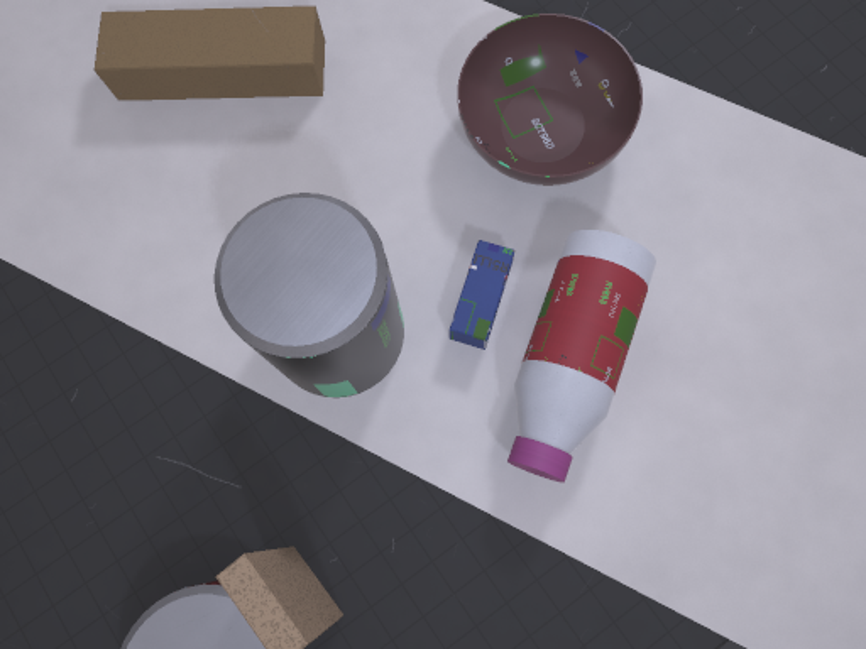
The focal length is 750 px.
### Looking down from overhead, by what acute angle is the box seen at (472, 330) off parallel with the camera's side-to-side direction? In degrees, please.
72°.

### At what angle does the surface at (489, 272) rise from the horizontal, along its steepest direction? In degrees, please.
0°.

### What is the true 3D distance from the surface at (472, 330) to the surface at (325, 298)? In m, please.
0.108 m.

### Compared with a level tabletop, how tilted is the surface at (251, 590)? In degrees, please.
0°.

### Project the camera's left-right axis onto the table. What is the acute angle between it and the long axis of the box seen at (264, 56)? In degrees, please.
0°.

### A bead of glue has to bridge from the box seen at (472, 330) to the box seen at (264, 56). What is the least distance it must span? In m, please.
0.139 m.

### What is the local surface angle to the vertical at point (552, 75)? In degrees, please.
60°.

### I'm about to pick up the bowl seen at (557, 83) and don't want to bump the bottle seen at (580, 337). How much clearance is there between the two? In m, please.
0.030 m.

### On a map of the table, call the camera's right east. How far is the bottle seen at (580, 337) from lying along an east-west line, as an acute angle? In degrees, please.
69°.

